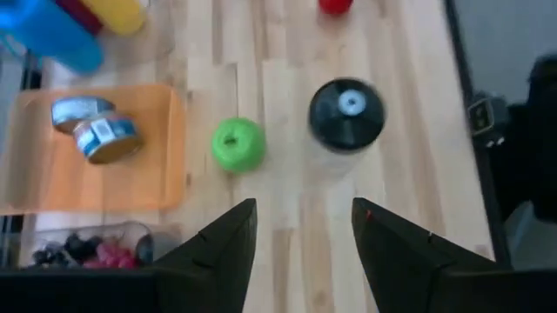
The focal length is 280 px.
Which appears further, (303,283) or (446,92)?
(446,92)

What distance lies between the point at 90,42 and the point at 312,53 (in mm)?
372

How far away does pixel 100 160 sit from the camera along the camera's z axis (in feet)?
1.382

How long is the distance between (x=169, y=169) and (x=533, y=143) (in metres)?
0.734

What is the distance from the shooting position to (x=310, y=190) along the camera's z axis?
434 millimetres

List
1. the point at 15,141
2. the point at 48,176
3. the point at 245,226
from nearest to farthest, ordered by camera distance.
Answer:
the point at 245,226 < the point at 15,141 < the point at 48,176

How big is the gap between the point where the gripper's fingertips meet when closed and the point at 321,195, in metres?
0.328

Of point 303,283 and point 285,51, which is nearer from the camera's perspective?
point 303,283

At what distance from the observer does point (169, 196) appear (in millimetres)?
391

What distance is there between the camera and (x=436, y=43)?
0.468 meters

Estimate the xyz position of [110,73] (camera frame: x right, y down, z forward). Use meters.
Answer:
(-0.303, -0.153, 0.499)

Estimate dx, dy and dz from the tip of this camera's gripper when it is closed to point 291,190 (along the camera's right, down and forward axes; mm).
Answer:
(6, 30, 326)

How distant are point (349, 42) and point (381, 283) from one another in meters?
0.469

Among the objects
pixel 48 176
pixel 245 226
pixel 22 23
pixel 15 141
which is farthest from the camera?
pixel 48 176

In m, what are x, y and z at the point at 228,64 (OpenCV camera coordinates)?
(-0.090, -0.163, 0.487)

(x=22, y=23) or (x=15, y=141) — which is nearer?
(x=22, y=23)

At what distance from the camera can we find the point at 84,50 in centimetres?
46.0

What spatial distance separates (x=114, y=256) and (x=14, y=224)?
0.737ft

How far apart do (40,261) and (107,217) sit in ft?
0.314

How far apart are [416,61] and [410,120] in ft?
0.344

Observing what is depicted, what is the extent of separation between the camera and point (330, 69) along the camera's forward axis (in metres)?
0.472

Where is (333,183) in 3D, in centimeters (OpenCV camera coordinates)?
(8.1, 3.8, 43.3)

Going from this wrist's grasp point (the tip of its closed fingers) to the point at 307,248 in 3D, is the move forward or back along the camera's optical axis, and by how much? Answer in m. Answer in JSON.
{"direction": "forward", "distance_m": 0.307}

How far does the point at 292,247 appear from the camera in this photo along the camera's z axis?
41.9 centimetres

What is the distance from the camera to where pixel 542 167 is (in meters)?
0.595

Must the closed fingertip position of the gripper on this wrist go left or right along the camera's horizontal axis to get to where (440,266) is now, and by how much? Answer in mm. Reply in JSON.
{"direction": "right", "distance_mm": 24}

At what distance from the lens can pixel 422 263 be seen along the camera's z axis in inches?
2.50
